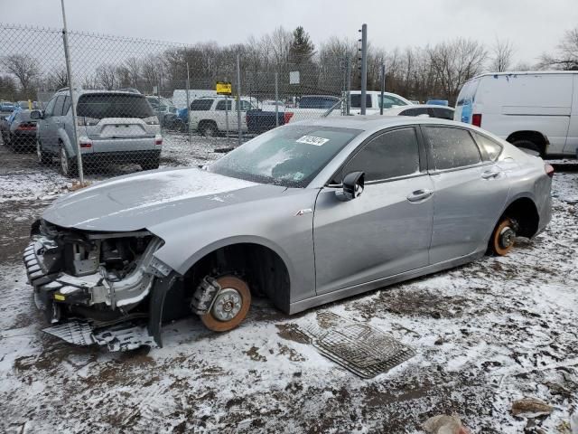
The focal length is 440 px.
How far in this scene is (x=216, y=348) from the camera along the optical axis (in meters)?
2.91

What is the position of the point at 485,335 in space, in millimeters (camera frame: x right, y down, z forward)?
(1387, 838, 3123)

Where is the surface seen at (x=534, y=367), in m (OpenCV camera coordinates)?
(1.52, 0.93, 2.74)

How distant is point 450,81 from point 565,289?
6051 centimetres

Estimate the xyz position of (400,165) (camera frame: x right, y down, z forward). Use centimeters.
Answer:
(92, -43, 365)

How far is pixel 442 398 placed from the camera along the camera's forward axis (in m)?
2.47

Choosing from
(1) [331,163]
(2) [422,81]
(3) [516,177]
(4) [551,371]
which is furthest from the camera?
(2) [422,81]

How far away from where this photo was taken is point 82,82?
336 inches

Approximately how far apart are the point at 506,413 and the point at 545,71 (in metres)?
8.84

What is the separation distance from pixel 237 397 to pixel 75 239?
1.40 m

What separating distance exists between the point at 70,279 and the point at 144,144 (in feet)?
21.3

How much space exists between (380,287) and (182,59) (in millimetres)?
11680

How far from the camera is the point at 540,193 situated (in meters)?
4.64

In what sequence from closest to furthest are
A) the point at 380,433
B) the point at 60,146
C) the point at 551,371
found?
the point at 380,433
the point at 551,371
the point at 60,146

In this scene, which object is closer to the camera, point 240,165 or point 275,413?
point 275,413

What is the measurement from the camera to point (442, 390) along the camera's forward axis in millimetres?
2539

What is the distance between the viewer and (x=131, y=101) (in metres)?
8.62

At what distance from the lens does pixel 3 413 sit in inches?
90.2

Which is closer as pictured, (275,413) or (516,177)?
(275,413)

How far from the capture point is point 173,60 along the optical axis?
1321 cm

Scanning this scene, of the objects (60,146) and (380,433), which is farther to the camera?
(60,146)

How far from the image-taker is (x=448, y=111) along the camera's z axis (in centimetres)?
1473

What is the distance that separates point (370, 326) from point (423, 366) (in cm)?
54
